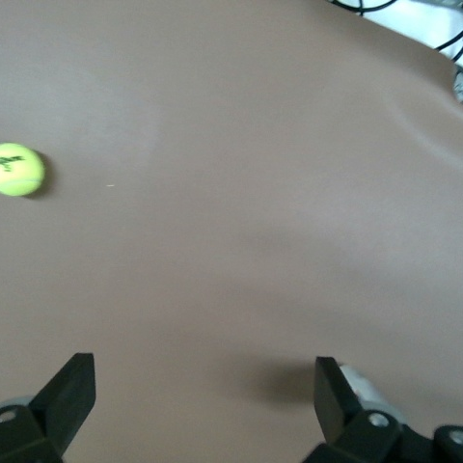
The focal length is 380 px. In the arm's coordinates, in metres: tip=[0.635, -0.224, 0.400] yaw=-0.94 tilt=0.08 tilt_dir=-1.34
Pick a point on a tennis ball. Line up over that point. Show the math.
Tennis ball: pixel (12, 168)
Where the gripper would land: (201, 245)
Error right in the image ≈ -0.236 m
Error up in the image ≈ 0.114 m
Image right, in the arm's axes = (cos(yaw), sin(yaw)) = (cos(-0.94), sin(-0.94)) = (0.590, -0.808)
Image up, in the arm's axes = (-sin(yaw), cos(yaw)) = (0.808, 0.590)
Move = error right · image right + error up · image up = -0.236 · (0.590, -0.808) + 0.114 · (0.808, 0.590) = (-0.047, 0.258) m
Goal = tip + move = (0.635, -0.224) + (-0.047, 0.258) = (0.588, 0.034) m
Distance to move = √((-0.047)² + 0.258²) = 0.262 m
Lined up before the move (within 0.02 m)? 0.262 ≥ 0.02, so no
